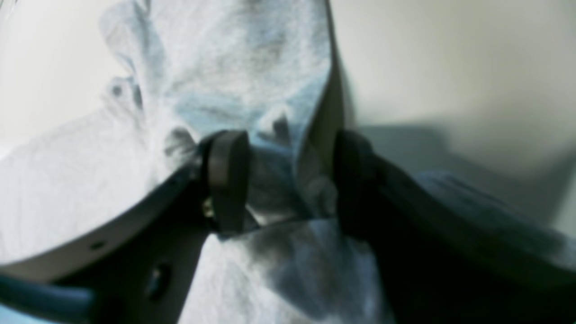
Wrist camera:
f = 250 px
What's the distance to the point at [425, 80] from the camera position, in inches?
4.2 in

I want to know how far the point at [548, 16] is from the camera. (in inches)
3.6 in

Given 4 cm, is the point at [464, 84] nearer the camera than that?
No

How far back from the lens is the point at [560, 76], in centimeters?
8.8 cm

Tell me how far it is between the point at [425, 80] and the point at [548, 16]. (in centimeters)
4.6 cm

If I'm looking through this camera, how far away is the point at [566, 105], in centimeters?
8.7 cm

